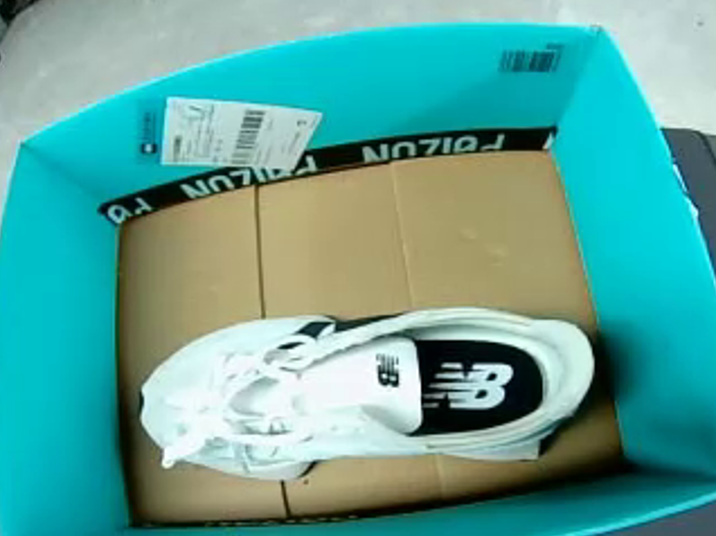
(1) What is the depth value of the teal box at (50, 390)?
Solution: The camera sees the teal box at (50, 390) at a depth of 0.271 meters.
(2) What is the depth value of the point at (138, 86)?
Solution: The camera sees the point at (138, 86) at a depth of 0.272 meters.
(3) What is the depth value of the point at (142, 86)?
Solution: The camera sees the point at (142, 86) at a depth of 0.271 meters.
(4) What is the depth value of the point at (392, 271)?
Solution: The camera sees the point at (392, 271) at a depth of 0.363 meters.
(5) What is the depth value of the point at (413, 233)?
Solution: The camera sees the point at (413, 233) at a depth of 0.373 meters.
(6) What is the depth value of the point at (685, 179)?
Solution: The camera sees the point at (685, 179) at a depth of 0.374 meters.
